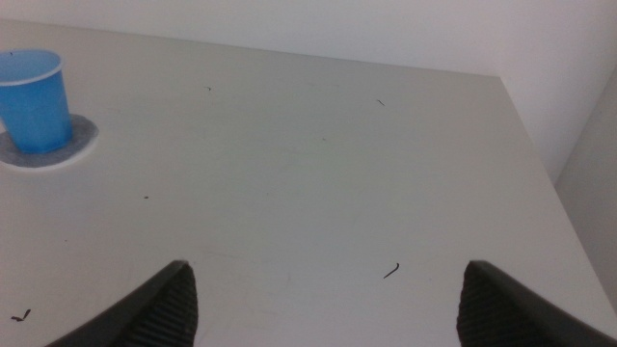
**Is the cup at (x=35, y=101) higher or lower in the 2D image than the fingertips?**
higher

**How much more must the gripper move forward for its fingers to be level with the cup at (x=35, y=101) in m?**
0.267

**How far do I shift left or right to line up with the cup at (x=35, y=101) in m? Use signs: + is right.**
-0.239

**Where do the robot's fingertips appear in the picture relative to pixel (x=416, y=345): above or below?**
above

